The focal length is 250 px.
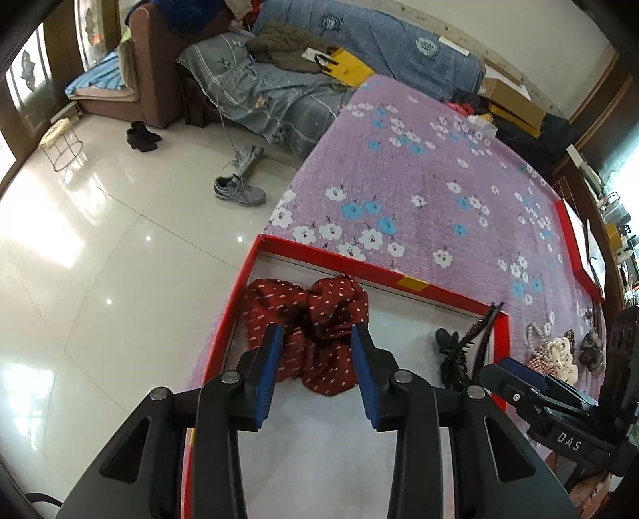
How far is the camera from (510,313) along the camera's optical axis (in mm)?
241

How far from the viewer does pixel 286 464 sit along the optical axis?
0.13 meters

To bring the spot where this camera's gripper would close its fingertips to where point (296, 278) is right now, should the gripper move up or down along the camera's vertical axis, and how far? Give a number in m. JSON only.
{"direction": "up", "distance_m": 0.026}

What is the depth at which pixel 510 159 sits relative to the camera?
0.41 meters

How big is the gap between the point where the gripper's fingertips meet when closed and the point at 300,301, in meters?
0.03

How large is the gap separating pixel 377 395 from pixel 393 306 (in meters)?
0.13

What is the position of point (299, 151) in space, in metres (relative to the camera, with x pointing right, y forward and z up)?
(-0.094, 1.125, 0.575)

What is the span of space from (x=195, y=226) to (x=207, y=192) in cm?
20.4

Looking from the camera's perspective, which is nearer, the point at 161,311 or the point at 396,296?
the point at 396,296

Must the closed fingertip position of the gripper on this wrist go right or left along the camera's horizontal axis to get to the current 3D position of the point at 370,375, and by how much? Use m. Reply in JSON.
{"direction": "right", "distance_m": 0.019}

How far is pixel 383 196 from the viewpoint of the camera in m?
0.26

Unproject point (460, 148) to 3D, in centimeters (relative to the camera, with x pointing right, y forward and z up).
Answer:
(26.4, 36.3, 22.0)

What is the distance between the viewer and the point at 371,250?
0.23m

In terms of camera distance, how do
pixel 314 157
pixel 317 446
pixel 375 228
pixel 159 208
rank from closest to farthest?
pixel 317 446, pixel 375 228, pixel 314 157, pixel 159 208

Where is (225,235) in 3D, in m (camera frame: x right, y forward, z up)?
(-0.411, 1.027, 0.137)

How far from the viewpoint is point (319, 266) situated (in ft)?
0.62

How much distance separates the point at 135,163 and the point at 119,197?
267 mm

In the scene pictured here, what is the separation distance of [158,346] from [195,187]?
2.582 feet

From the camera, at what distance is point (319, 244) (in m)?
0.21

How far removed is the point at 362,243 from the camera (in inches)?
8.89

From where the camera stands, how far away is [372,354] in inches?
3.66

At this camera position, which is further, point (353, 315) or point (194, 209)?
point (194, 209)

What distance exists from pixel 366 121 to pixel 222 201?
37.25 inches

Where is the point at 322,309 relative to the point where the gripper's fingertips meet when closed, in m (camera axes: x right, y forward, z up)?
(0.003, 0.019, 0.009)

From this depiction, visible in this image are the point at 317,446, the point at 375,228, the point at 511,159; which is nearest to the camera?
the point at 317,446

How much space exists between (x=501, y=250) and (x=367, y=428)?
11.57 inches
